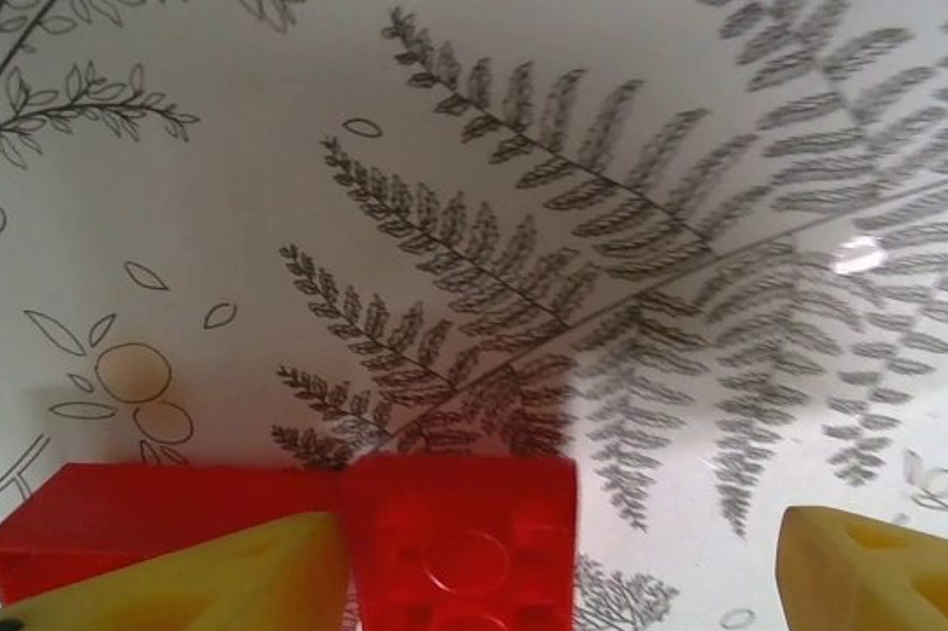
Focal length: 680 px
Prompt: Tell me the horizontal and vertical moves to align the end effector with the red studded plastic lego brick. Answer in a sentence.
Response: Go 0.014 metres left and 0.007 metres down.

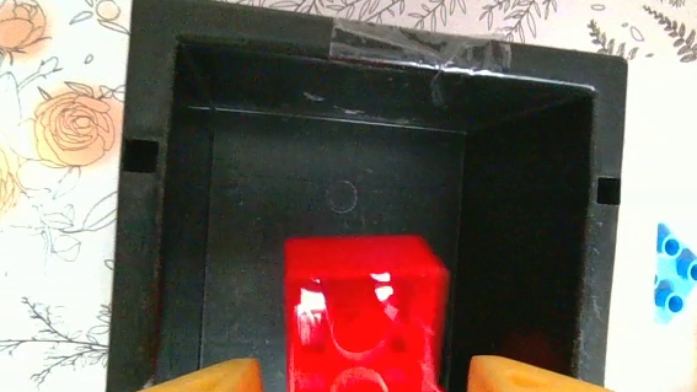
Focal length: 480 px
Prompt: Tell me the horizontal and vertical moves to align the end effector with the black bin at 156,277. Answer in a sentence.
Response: Go 0.044 metres left and 0.013 metres up.

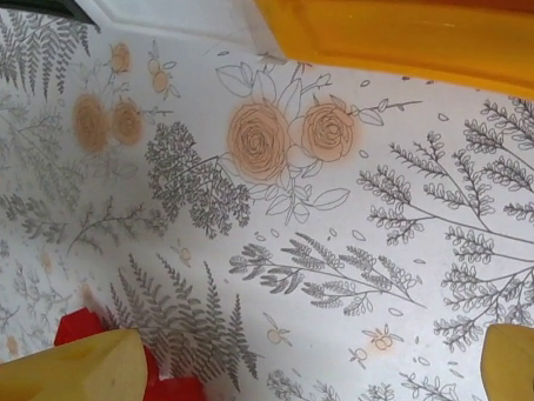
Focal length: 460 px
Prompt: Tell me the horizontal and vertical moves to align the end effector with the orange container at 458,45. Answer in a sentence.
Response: Go 0.042 metres right and 0.050 metres up.

